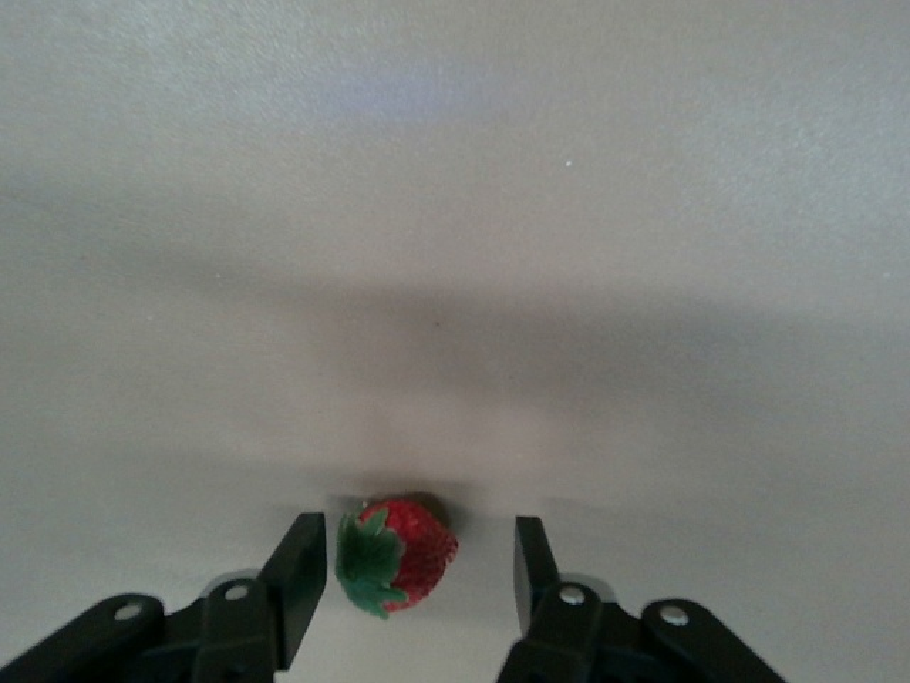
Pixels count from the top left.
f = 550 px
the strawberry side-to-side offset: Left: 0.6 centimetres.
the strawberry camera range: 15.0 centimetres.
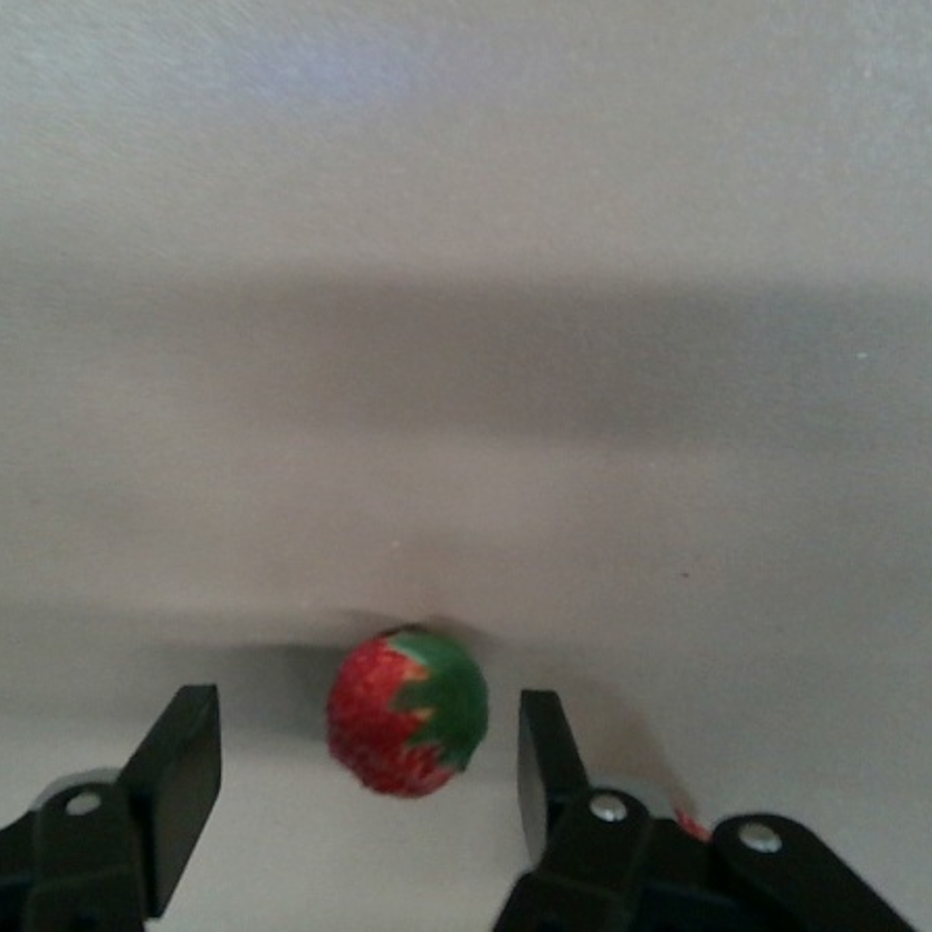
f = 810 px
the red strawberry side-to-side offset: Right: 0.8 centimetres.
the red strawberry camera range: 15.4 centimetres.
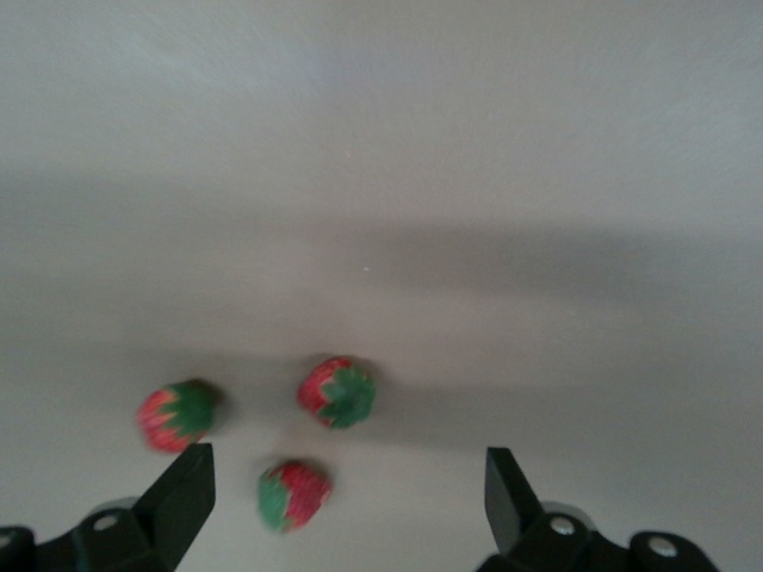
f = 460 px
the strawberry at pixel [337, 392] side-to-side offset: Left: 0.9 centimetres.
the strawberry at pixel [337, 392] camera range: 20.2 centimetres.
